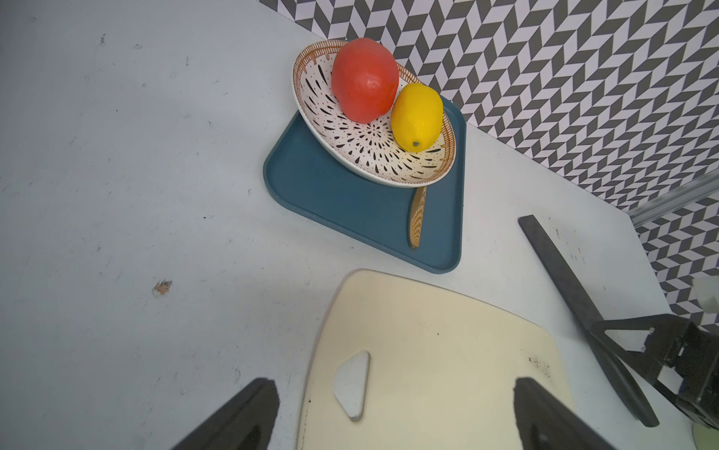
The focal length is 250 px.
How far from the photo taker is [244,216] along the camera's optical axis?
8.78 inches

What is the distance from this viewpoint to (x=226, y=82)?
0.276 m

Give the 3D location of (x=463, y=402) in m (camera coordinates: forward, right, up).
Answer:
(0.237, 0.089, -0.152)

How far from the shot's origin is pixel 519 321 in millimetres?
314

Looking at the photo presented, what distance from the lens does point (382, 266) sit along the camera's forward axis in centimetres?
26.3

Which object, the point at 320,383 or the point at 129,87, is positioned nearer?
the point at 320,383

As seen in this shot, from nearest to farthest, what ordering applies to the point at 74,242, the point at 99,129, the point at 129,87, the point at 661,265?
the point at 74,242, the point at 99,129, the point at 129,87, the point at 661,265

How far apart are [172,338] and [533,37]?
1.780 feet

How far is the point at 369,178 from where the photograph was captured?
0.256 meters

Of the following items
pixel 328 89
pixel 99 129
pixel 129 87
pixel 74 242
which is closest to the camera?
pixel 74 242

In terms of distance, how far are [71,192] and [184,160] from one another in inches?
2.86

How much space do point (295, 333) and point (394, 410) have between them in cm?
10.2

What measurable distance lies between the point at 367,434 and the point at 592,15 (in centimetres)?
54.9

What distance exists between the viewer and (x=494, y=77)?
0.419 meters

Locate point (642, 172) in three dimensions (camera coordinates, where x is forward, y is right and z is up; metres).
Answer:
(0.541, 0.591, 0.118)

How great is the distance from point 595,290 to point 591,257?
7.2cm

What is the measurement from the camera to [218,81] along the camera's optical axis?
273 millimetres

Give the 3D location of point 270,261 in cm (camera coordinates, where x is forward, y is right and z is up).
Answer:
(21.6, -8.4, -2.5)

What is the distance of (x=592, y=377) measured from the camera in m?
0.327

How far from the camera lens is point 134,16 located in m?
0.264

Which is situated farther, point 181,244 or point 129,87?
point 129,87

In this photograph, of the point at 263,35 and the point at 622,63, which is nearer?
the point at 263,35

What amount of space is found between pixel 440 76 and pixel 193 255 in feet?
1.415
